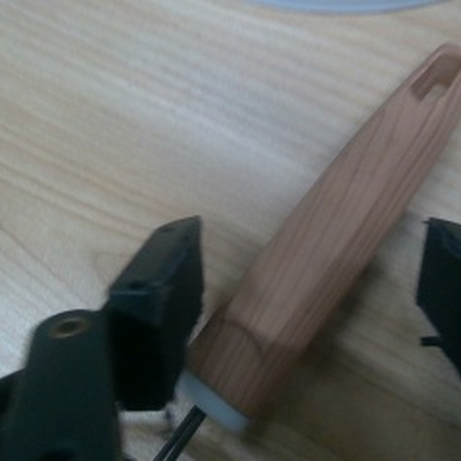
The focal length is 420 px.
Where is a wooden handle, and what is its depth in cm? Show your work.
Location: (344, 225)
Opposite edges: (307, 194), (377, 247)
Apparent span = √((377 - 307)² + (247 - 194)²) = 88 px
Actual span ≈ 2.3 cm
Distance from the camera = focal length × actual span / apparent span = 420 × 2.3 / 88 = 11.0 cm
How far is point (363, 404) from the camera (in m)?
0.110
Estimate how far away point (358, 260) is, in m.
0.108
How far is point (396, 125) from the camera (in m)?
0.115
